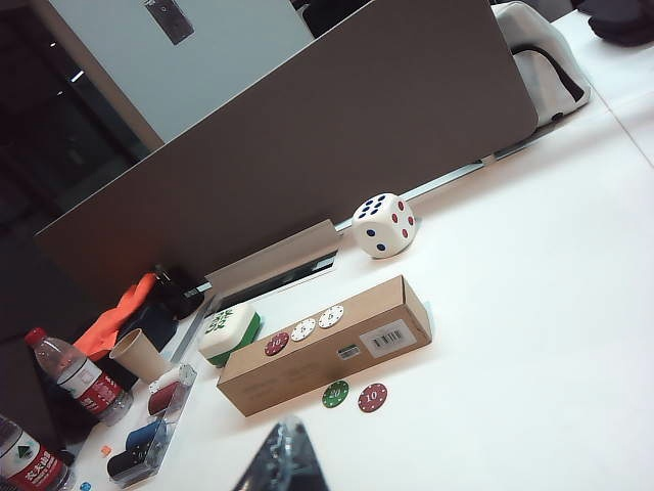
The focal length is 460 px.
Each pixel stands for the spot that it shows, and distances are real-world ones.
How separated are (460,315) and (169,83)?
215.7 centimetres

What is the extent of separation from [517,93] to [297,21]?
2.029 meters

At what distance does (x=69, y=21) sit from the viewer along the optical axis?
2.084 metres

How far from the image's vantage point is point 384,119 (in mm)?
825

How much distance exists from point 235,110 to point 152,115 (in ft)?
5.331

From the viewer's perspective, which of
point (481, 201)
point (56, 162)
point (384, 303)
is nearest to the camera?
point (384, 303)

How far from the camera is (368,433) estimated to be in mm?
506

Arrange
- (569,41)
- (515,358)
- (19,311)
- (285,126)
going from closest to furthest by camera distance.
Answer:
(515,358)
(285,126)
(569,41)
(19,311)

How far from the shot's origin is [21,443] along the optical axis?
721 mm

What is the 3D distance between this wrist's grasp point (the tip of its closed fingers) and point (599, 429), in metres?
0.370

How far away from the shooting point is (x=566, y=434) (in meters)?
0.383

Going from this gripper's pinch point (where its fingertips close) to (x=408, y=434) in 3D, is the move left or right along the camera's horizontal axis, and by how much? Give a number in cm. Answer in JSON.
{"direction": "right", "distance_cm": 8.6}

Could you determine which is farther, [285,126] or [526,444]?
[285,126]

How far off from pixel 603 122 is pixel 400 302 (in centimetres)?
47.4

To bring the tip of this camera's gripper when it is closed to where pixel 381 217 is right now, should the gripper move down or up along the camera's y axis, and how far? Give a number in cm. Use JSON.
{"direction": "up", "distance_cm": 8.0}

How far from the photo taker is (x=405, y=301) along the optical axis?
544mm

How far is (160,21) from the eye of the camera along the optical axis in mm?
2229

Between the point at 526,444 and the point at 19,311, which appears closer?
the point at 526,444

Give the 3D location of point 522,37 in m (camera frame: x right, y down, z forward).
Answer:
(0.314, -0.342, 0.773)

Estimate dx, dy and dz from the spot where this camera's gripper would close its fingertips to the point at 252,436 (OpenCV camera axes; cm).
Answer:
(-9.7, 21.7, 52.1)

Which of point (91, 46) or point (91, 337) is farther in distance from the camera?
point (91, 46)

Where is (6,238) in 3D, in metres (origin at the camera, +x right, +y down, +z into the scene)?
(-2.190, -0.035, 3.128)

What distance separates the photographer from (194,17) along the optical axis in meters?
2.287

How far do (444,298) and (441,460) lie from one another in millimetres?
231

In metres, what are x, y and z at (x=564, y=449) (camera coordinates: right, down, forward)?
(0.186, 0.165, 0.374)

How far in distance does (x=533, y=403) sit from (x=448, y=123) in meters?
0.525

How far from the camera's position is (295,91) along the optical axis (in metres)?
0.827
